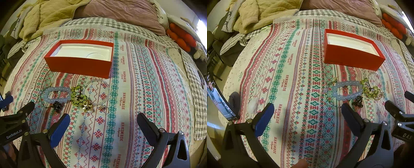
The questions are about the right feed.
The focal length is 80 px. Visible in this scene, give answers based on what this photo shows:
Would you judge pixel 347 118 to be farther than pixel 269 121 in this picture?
No

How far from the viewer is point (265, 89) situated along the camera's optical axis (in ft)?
0.552

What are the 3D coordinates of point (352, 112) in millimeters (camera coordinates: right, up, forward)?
(51, -36, 75)

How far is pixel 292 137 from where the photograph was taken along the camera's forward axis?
11.5cm

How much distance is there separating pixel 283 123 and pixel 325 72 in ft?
0.471

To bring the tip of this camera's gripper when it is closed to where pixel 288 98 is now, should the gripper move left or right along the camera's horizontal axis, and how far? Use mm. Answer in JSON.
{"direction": "left", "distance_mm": 37}

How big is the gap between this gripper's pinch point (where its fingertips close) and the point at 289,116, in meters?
0.045

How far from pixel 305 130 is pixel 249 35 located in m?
0.618

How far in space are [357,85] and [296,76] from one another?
0.147 metres

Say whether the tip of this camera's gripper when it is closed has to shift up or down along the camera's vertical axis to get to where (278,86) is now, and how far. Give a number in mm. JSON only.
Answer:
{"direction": "up", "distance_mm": 25}

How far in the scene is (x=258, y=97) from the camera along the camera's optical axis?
0.160 metres

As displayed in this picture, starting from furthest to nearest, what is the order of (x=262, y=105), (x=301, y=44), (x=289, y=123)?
1. (x=301, y=44)
2. (x=262, y=105)
3. (x=289, y=123)

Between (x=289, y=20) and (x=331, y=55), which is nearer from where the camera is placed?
(x=331, y=55)

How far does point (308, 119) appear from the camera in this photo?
13.1cm

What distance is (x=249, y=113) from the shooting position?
152mm

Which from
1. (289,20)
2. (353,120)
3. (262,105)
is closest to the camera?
(353,120)

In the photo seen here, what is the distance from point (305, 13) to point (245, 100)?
499mm

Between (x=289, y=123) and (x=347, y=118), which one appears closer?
(x=347, y=118)

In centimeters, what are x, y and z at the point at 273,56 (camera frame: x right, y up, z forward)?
(-10.3, 7.5, 21.8)

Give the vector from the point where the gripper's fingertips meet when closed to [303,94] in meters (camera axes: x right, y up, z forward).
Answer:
(-0.007, 0.008, 0.027)

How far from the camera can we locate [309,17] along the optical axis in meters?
0.301

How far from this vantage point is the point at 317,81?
0.170 meters

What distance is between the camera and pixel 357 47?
0.178 metres

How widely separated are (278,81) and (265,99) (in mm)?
53

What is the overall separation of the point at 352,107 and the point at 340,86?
5.4 cm

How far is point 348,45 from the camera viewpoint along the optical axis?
179 mm

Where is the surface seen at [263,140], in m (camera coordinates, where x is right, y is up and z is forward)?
(-0.090, -0.122, 0.114)
